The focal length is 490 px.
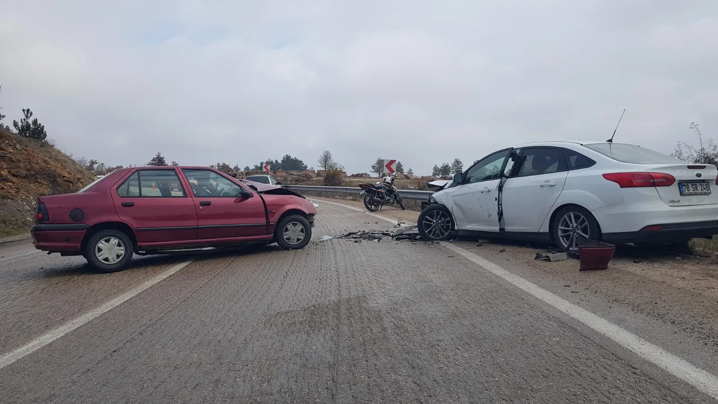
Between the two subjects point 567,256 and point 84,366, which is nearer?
point 84,366

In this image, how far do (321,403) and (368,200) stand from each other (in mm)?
15195

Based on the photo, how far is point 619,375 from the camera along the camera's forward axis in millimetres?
3094

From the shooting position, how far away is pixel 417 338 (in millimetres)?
3900

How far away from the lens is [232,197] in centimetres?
824

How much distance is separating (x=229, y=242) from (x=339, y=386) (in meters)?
5.40

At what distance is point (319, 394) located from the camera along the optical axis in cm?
302

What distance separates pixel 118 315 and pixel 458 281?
3.70 meters

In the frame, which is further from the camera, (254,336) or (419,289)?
(419,289)

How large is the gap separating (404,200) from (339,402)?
1884 centimetres

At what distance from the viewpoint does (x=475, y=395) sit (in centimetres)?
294

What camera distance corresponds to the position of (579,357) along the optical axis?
340 centimetres

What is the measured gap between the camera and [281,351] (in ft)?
12.3

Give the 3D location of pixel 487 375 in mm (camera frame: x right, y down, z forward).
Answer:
(844, 1135, 3205)

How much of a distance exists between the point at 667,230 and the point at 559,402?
13.2ft

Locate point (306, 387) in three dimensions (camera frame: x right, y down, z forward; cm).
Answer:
(-34, 118, 312)

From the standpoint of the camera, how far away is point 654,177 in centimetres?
591

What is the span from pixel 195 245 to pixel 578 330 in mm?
5880

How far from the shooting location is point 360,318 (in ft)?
14.7

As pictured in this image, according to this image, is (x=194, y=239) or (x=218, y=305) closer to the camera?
(x=218, y=305)

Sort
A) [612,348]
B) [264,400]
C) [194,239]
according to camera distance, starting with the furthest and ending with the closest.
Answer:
[194,239] → [612,348] → [264,400]

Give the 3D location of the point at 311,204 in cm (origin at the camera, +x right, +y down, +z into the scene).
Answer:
(-93, 4, 963)

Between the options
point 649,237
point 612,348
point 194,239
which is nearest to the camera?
point 612,348
